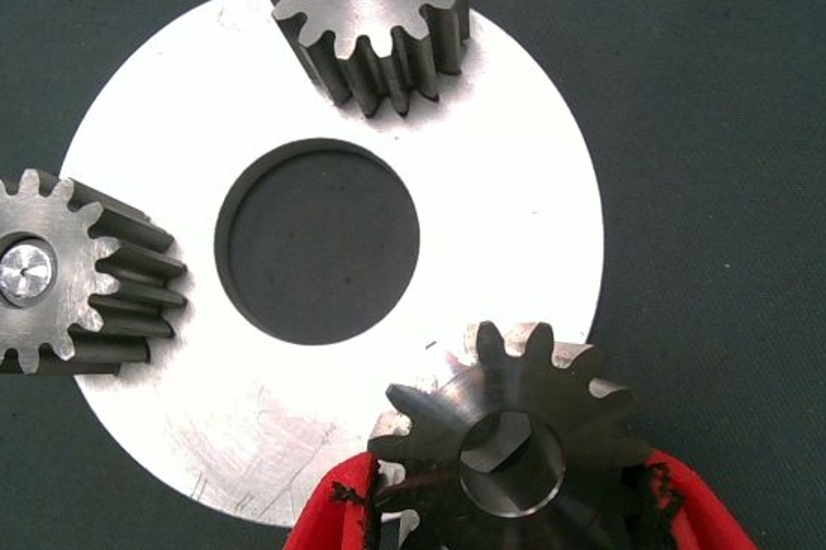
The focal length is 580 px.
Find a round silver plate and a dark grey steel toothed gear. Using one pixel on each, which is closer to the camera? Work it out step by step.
Round silver plate: pixel (239, 417), depth ≈ 14.2 cm
Dark grey steel toothed gear: pixel (524, 386), depth ≈ 8.3 cm
Comparison: 8.3 < 14.2
Closer: dark grey steel toothed gear
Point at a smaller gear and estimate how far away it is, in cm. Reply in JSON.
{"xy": [69, 272], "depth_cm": 11.8}
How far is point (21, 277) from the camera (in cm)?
12.0
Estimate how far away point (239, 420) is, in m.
0.142
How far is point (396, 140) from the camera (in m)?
0.144
